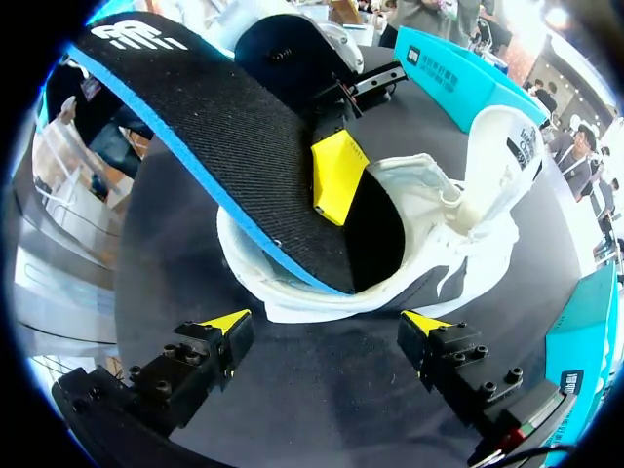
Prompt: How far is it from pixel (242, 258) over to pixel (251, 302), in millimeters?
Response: 113

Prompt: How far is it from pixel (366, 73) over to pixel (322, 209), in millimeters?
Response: 105

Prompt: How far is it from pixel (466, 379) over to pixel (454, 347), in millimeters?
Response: 20

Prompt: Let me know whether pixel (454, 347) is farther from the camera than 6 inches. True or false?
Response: False.

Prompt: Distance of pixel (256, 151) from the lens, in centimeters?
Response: 6.3

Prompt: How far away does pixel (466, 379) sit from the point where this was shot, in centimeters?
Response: 4.4

